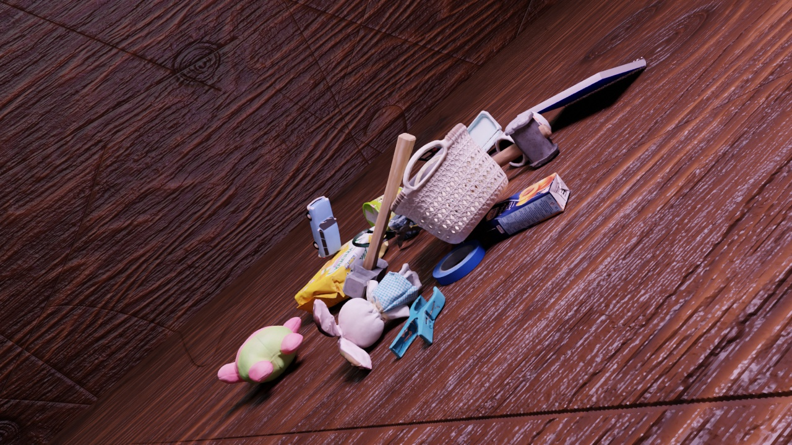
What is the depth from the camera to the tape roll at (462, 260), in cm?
91.8
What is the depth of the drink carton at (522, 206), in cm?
87.8
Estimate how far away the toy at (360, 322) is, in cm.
90.9
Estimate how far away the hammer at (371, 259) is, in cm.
105.8
